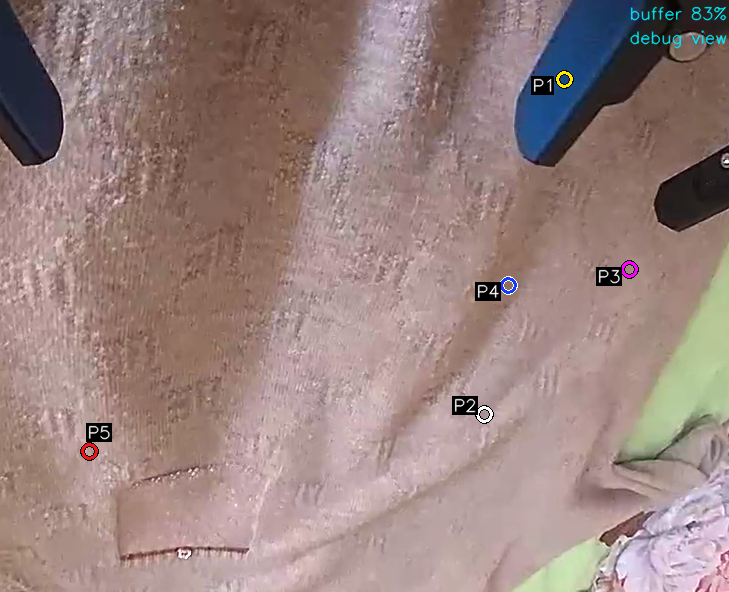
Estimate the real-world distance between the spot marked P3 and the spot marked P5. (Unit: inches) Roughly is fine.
Straight line: 11 inches.

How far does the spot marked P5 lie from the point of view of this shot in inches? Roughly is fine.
I'd say 8 inches.

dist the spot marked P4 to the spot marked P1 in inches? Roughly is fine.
6 inches or so.

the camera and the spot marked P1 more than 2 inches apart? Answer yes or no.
yes

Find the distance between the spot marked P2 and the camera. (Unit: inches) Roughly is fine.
Around 12 inches.

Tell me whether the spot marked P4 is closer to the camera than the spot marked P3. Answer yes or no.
yes

